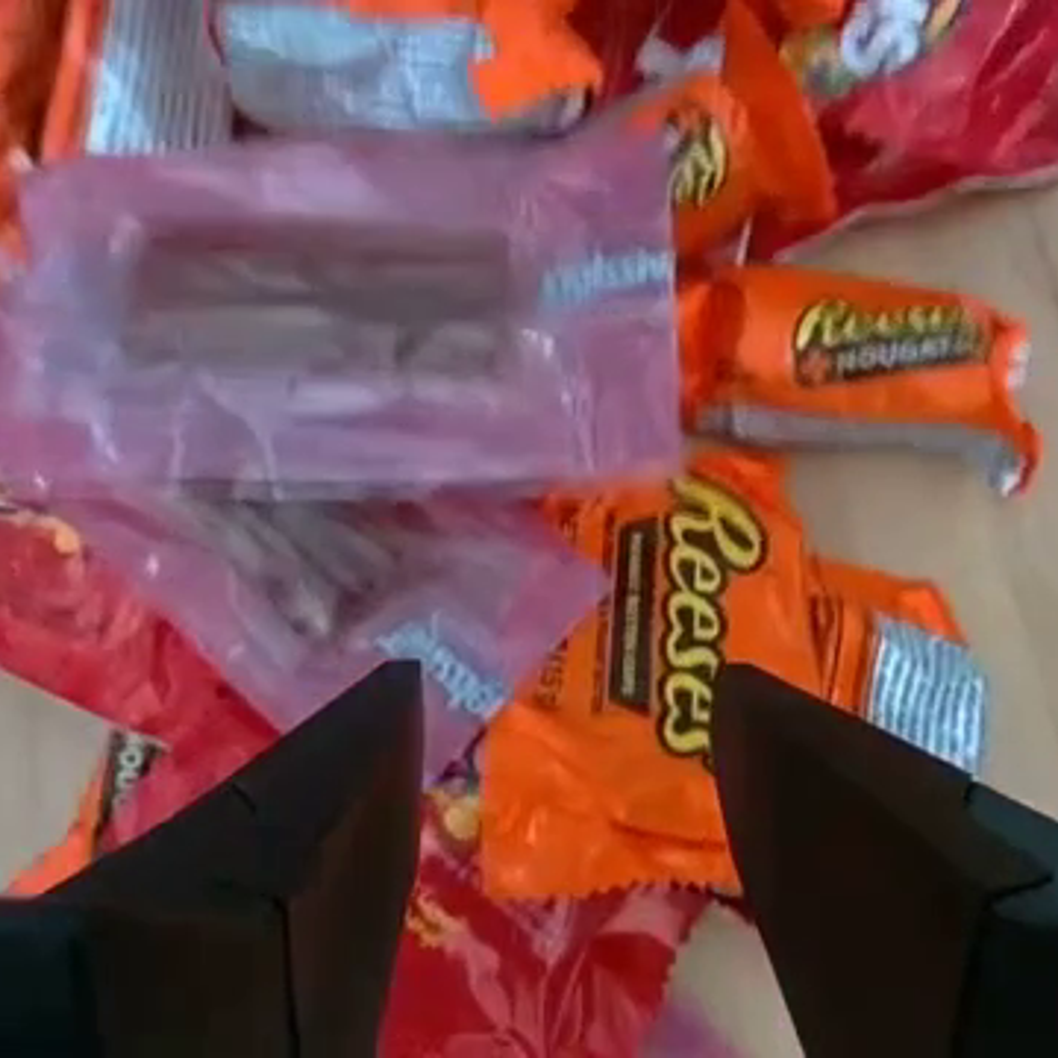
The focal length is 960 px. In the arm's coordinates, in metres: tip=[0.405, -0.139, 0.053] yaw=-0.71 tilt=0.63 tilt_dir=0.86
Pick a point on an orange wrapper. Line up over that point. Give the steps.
Orange wrapper: at (645, 692)
Where the gripper would land: (567, 729)
Offset right in the image ≈ 0.012 m
Offset up in the image ≈ 0.005 m
Image right, in the arm's axes = (cos(yaw), sin(yaw)) = (cos(-0.71), sin(-0.71)) = (0.758, -0.652)
Image up, in the arm's axes = (-sin(yaw), cos(yaw)) = (0.652, 0.758)
Move = offset right · image right + offset up · image up = 0.012 · (0.758, -0.652) + 0.005 · (0.652, 0.758) = (0.012, -0.004) m
New position = tip + move = (0.405, -0.139) + (0.012, -0.004) = (0.417, -0.143) m
Length of the move = √(0.012² + (-0.004)²) = 0.013 m
Lined up to begin with (within 0.02 m)? 0.013 < 0.02, so yes
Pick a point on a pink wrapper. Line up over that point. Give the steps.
Pink wrapper: at (321, 310)
Where the gripper would land: (567, 729)
Offset right in the image ≈ -0.038 m
Offset up in the image ≈ 0.066 m
Image right, in the arm's axes = (cos(yaw), sin(yaw)) = (cos(-0.71), sin(-0.71)) = (0.758, -0.652)
Image up, in the arm's axes = (-sin(yaw), cos(yaw)) = (0.652, 0.758)
Move = offset right · image right + offset up · image up = -0.038 · (0.758, -0.652) + 0.066 · (0.652, 0.758) = (0.014, 0.075) m
New position = tip + move = (0.405, -0.139) + (0.014, 0.075) = (0.419, -0.064) m
Length of the move = √(0.014² + 0.075²) = 0.076 m
Lined up to begin with (within 0.02 m)? 0.076 ≥ 0.02, so no
